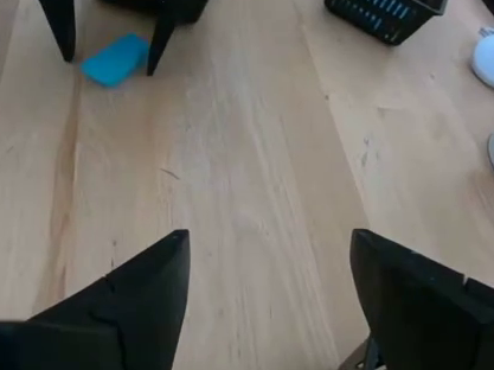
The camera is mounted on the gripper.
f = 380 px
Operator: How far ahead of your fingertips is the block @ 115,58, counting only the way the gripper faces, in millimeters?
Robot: 186 millimeters
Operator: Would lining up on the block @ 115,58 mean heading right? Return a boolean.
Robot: False
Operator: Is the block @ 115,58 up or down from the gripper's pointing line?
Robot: Up
